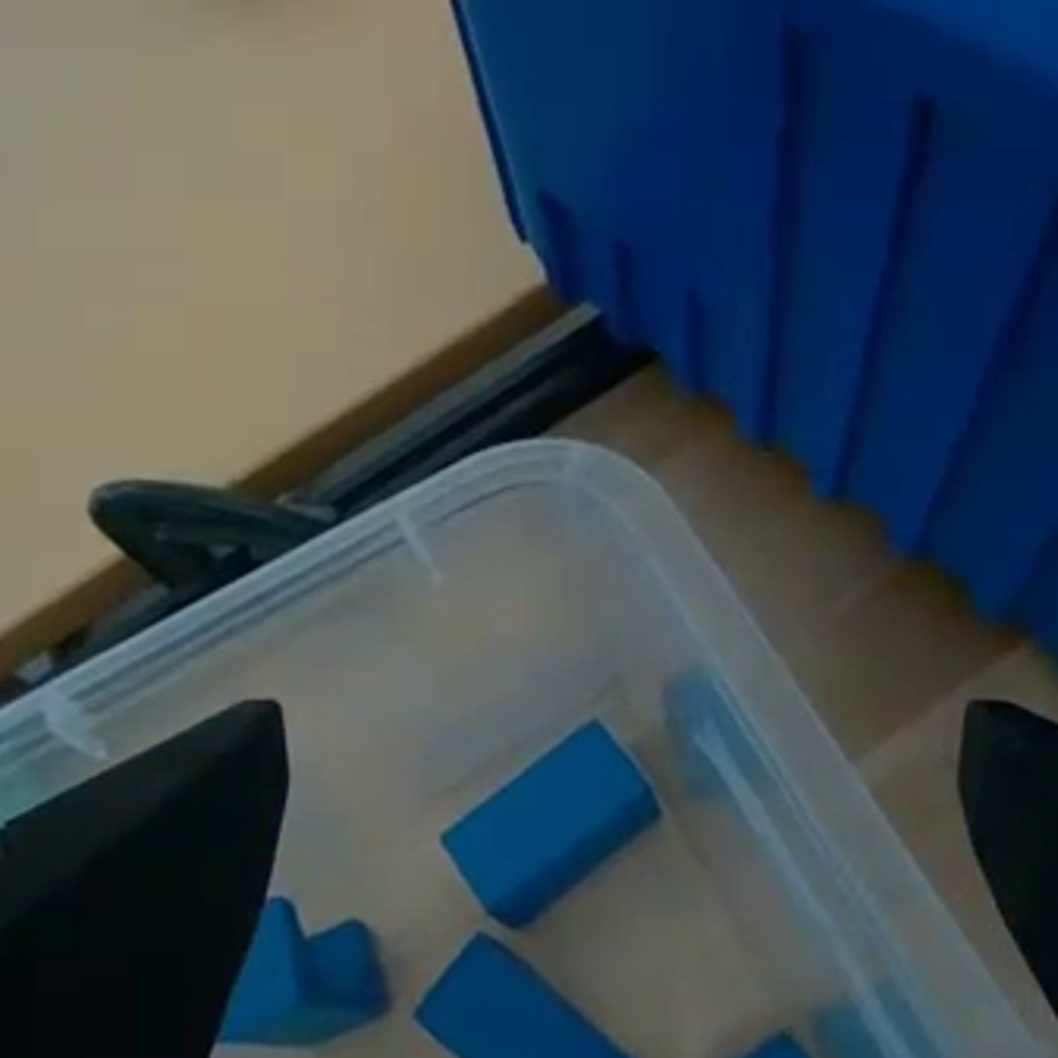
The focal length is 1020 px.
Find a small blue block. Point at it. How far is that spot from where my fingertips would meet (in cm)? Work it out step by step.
Where the fingertips would meet: pixel (638, 751), depth ≈ 11.0 cm
Small blue block: pixel (541, 833), depth ≈ 30.0 cm
Forward = object depth - fingertip depth = 30.0 - 11.0 = 19.0 cm
Right of the fingertips ≈ -1.1 cm
Down from the fingertips ≈ 5.8 cm
Total distance = sqrt(forward^2 + right^2 + down^2) = sqrt(19.0^2 + (-1.1)^2 + 5.8^2) = 19.9 cm
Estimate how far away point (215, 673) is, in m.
0.235
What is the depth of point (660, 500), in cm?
20.8
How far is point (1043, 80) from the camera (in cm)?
15.1
